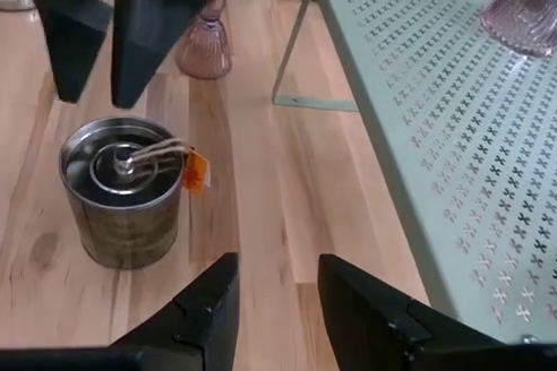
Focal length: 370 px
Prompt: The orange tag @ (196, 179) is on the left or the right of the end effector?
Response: Going by the photo, left.

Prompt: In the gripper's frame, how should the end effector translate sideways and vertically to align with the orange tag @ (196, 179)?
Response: Move the gripper 5.1cm left and 2.4cm down.

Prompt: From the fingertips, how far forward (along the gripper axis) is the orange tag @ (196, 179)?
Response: I'd say 17.0cm.

